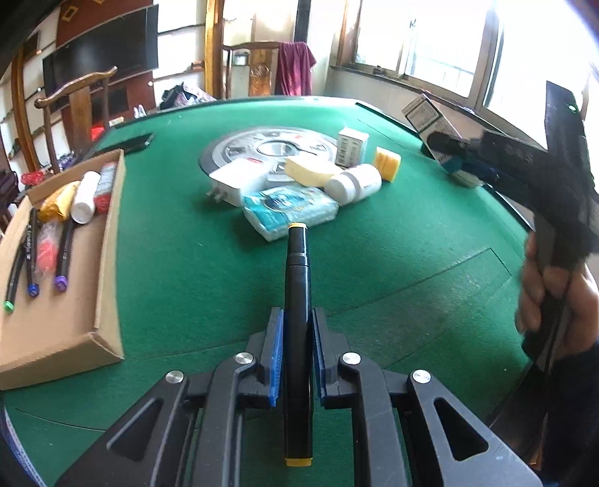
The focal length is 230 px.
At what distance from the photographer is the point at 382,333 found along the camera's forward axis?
14.3cm

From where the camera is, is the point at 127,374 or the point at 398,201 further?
the point at 398,201

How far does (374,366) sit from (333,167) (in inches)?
8.21

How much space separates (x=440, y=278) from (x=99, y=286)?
0.863ft

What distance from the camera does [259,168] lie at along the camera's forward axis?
0.23m

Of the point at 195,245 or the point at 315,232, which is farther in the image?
the point at 315,232

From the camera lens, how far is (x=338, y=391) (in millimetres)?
68

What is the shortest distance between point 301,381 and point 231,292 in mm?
82

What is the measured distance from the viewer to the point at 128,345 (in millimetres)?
117

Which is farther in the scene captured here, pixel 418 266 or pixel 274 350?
pixel 418 266

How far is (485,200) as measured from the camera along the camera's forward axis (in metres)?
0.31

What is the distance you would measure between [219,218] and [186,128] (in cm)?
32.9

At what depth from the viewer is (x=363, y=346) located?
0.447 ft

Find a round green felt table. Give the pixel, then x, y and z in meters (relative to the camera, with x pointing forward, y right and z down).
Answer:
[210,269], at (0.167, -0.066, 0.012)

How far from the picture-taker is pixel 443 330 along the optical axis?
14.4 centimetres

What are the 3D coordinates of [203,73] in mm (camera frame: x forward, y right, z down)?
(1483, -842, -1618)

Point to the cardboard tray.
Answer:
(109,239)

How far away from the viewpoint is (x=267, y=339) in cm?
9.5

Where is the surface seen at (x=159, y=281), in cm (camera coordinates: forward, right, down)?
(15.4, -10.6, 2.2)
